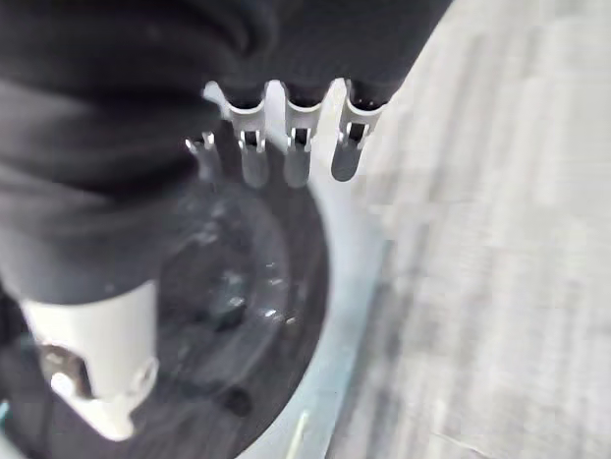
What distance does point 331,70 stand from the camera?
79 mm

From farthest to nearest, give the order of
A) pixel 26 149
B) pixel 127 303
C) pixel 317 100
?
pixel 317 100 → pixel 127 303 → pixel 26 149

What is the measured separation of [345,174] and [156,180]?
14.1cm

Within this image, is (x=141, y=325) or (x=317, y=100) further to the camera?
(x=317, y=100)

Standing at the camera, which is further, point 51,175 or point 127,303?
point 127,303

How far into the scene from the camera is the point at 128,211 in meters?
0.059

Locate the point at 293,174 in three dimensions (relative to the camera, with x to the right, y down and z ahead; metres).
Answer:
(-0.008, -0.033, 0.188)

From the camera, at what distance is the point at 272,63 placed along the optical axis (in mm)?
72

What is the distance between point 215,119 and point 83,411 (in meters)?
0.091

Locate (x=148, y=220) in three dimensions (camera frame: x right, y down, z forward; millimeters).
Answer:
(-33, -2, 64)

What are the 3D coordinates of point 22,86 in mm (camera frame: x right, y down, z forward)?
(-41, -20, 44)

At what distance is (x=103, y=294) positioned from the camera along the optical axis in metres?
0.066

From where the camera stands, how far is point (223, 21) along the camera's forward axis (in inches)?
2.12

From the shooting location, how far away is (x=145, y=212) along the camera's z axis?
0.204 ft

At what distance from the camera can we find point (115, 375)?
3.14 inches

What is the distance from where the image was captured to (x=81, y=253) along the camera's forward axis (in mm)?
59

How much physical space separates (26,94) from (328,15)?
0.178 ft

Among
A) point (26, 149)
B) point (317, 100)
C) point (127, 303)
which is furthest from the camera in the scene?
point (317, 100)

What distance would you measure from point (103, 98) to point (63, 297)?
0.042 m

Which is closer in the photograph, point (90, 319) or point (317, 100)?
point (90, 319)

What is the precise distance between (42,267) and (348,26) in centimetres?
7.9

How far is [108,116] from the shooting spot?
4.9 cm
